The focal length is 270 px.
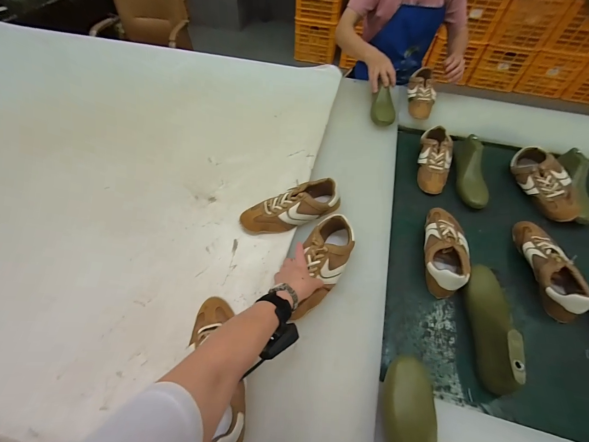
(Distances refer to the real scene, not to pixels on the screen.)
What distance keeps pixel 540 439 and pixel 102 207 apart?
93.2cm

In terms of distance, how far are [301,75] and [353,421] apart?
1173 millimetres

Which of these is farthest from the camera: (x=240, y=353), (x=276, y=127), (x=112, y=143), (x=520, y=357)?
(x=276, y=127)

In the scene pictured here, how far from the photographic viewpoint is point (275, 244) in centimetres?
65.4

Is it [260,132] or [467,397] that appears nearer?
[467,397]

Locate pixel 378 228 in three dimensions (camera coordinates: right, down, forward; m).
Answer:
(0.206, 0.019, 0.668)

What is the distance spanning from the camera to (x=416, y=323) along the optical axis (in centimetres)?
59.6

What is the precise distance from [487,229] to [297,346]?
60.4 centimetres

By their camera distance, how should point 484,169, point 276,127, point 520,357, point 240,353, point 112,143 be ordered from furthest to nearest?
point 276,127, point 484,169, point 112,143, point 520,357, point 240,353

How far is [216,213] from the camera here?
2.342 ft

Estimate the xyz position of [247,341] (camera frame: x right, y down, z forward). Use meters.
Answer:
(-0.061, 0.155, 0.349)

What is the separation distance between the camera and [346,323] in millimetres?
545

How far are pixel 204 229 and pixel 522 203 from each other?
90.6cm

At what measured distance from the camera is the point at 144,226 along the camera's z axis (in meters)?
0.659

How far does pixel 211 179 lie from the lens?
77.7cm

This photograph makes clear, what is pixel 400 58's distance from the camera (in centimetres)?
118.1

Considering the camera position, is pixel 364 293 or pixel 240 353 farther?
pixel 364 293

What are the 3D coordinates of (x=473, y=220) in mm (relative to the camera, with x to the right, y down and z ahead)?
(504, -1, 765)

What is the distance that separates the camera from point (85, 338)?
53.0 cm

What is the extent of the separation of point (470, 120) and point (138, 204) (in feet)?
3.851

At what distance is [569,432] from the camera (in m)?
0.512

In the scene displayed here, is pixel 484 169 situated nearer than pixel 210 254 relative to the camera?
No

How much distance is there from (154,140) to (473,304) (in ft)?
3.015
